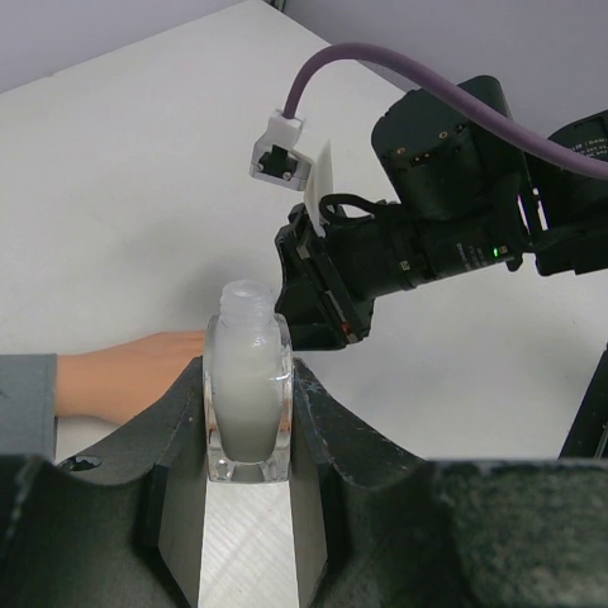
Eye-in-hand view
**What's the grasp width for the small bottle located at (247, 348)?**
Approximately 2.1 centimetres.

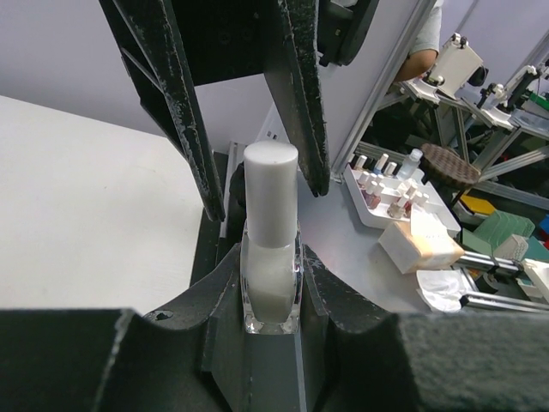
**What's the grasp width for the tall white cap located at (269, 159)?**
Approximately 1.5 centimetres.

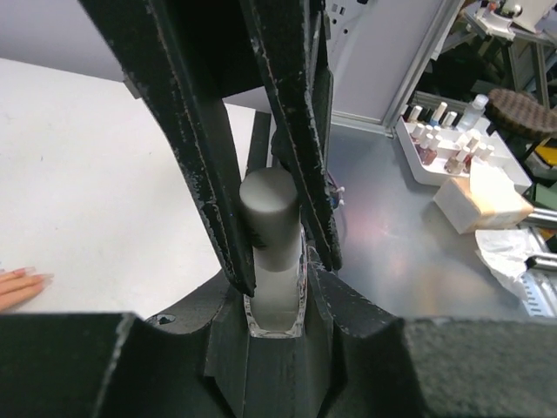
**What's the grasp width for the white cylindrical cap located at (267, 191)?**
Approximately 1.4 centimetres.

